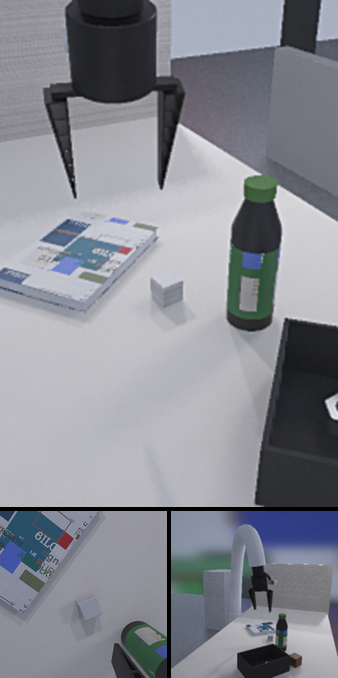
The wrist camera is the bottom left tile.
Check whether the end effector's approach axis comes within 40 millimetres of the book. True or false? False
What's the left-right and up-down distance between where the gripper is pointing and the bottle? No need to be exact. Write numbers in words. Right by one hundred six millimetres; down by forty-three millimetres
How far is it, along the gripper's heading, from the fingertips to the book? No need to be exact. Write numbers in words. One hundred thirty millimetres
What's the along-axis gap between the gripper tips and the bottle? No need to be exact. Write numbers in words. Forty-five millimetres
